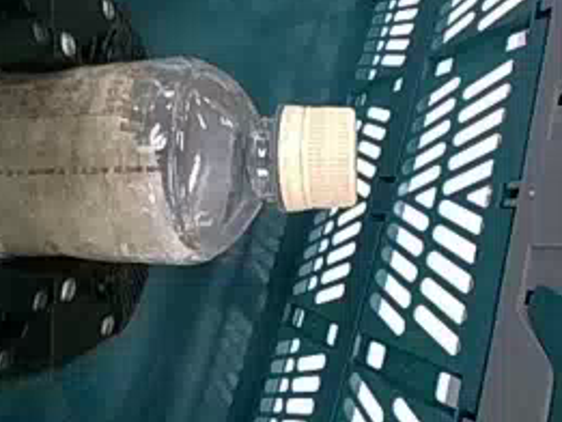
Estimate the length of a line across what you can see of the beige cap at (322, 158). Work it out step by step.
Physical size ≈ 2.4 cm
Endpoints: (276, 158), (356, 158)
Size in pixels = 356 - 276 = 80 px
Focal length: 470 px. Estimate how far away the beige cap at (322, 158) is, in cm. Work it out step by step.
Depth = focal length · physical size / size in pixels = 470 · 2.4 / 80 = 14.1 cm
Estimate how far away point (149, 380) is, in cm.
31.8
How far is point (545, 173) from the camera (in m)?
0.19
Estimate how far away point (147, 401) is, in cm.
31.6
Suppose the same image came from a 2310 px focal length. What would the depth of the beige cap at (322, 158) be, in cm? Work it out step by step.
Depth = focal length · physical size / size in pixels = 2310 · 2.4 / 80 = 69.3 cm
